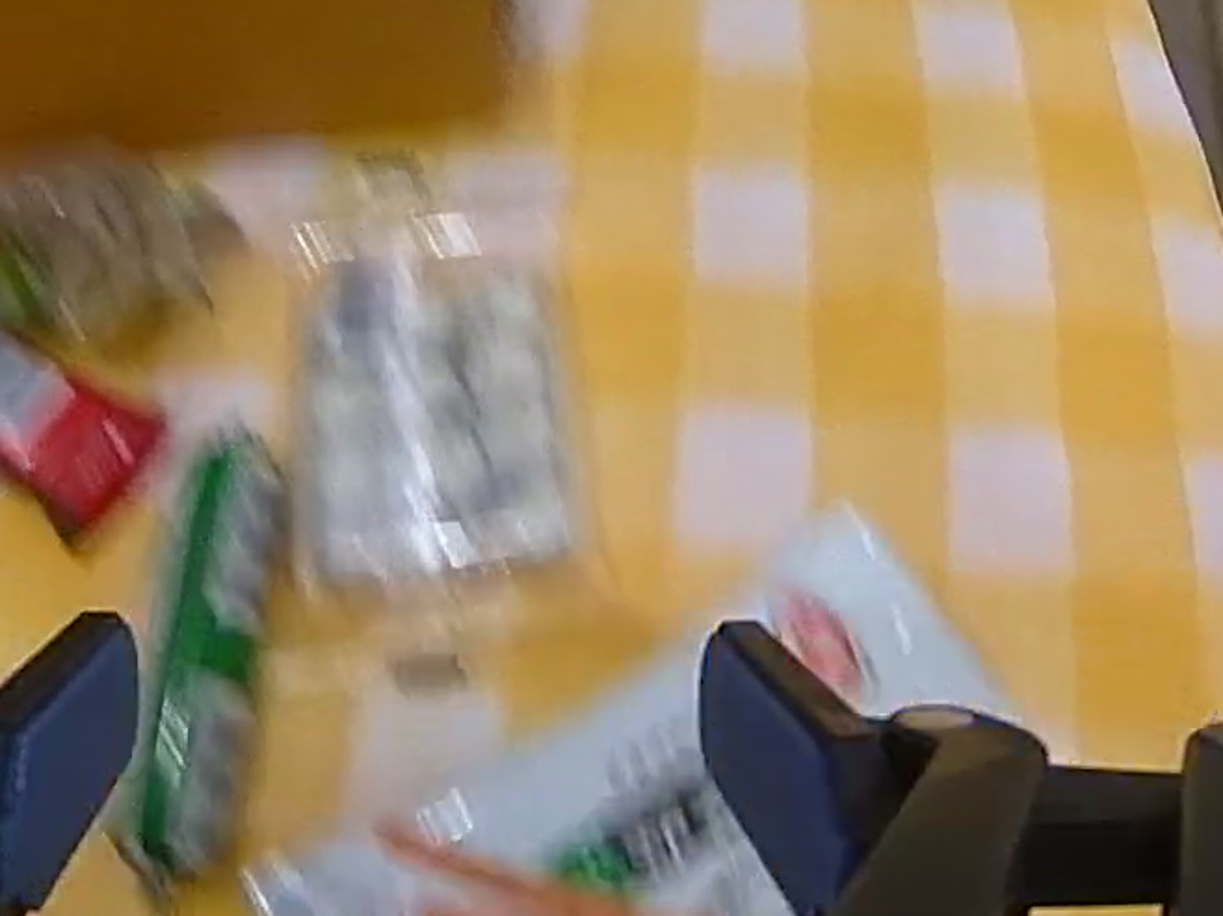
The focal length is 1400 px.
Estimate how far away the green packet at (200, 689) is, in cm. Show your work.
Actual size ≈ 8.7 cm
Opposite edges: (163, 892), (249, 434)
Size in the image = √((249 - 163)² + (892 - 434)²) = 466 px
Depth = focal length × actual size / size in the image = 1400 × 8.7 / 466 = 26.1 cm
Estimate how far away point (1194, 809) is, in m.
0.076
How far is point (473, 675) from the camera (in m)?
0.252
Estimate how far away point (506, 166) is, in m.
0.312
